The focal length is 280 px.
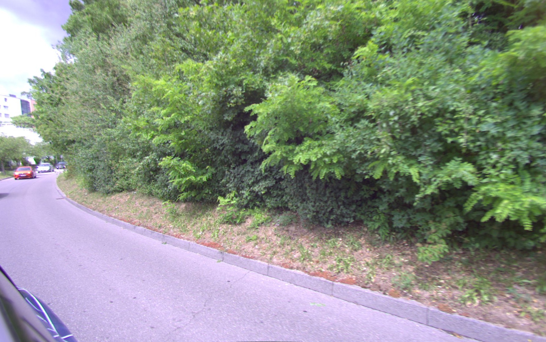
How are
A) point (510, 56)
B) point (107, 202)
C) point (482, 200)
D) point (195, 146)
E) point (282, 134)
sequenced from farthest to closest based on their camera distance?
point (107, 202) > point (195, 146) > point (282, 134) > point (482, 200) > point (510, 56)

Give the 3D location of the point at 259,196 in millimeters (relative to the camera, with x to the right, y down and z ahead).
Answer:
(-177, 503, 5592)

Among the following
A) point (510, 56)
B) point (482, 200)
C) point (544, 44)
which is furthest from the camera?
point (482, 200)

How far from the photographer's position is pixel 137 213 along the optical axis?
775 centimetres

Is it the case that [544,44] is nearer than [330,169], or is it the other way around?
[544,44]

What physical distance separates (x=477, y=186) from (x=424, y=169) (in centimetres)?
72

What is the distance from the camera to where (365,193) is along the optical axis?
4.03 metres

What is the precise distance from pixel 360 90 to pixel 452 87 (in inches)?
45.6

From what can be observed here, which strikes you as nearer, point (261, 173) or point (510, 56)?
point (510, 56)

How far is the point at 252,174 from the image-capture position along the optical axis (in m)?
5.45

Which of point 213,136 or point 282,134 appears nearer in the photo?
point 282,134

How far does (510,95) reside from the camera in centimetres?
263

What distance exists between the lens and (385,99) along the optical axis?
10.2 feet

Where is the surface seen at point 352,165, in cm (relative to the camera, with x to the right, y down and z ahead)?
(106, -6, 358)

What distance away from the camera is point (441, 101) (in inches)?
103

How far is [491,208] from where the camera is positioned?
299cm

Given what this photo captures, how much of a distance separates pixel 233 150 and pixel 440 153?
355 centimetres

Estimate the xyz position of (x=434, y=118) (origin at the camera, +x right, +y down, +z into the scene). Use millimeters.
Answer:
(1636, -499, 2810)

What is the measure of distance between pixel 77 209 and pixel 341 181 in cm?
1096

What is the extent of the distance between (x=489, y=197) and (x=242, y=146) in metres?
3.76

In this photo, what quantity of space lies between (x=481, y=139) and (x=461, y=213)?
30.2 inches

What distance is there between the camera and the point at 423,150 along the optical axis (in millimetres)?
2898

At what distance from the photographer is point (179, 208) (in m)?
6.96
